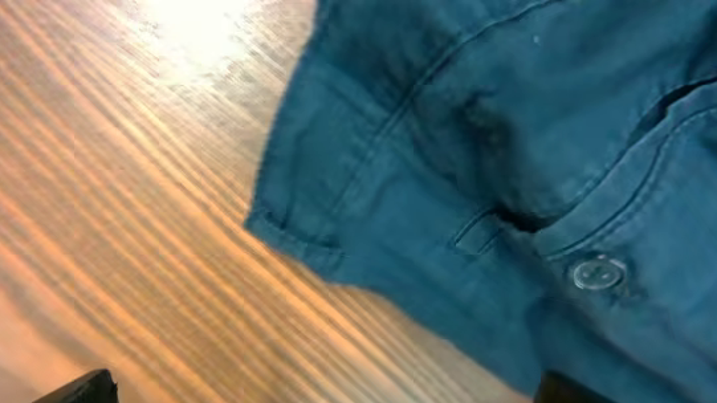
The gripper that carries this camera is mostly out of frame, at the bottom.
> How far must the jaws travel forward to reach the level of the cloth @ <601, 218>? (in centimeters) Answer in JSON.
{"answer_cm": 7.0}
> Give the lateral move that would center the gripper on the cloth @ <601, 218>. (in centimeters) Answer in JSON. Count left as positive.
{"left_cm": -9.8}
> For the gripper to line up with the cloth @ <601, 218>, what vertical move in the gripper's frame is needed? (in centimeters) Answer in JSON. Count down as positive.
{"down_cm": -1.2}
